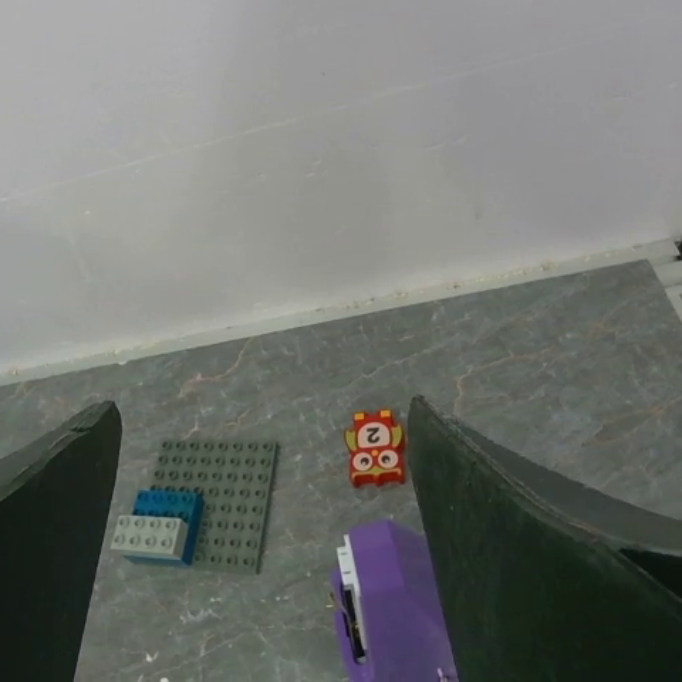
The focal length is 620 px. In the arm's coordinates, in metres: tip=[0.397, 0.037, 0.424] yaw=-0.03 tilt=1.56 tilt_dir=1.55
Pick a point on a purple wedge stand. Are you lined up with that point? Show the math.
Purple wedge stand: pixel (401, 624)
Where the gripper would land if lowered vertically: below the image
Gap right in the image ~ 0.000 m
Gap up in the image ~ 0.014 m
Image right, in the arm's axes = (cos(yaw), sin(yaw)) = (cos(-0.03), sin(-0.03)) = (1.000, -0.030)
Image up, in the arm's axes = (-sin(yaw), cos(yaw)) = (0.030, 1.000)
Move = gap right * image right + gap up * image up = 0.000 * (1.000, -0.030) + 0.014 * (0.030, 1.000) = (0.000, 0.014) m
Goal = tip + move = (0.397, 0.037) + (0.000, 0.014) = (0.397, 0.051) m
Length of the move = sqrt(0.000**2 + 0.014**2) = 0.014 m
Lined up (within 0.02 m)? 0.014 < 0.02, so yes
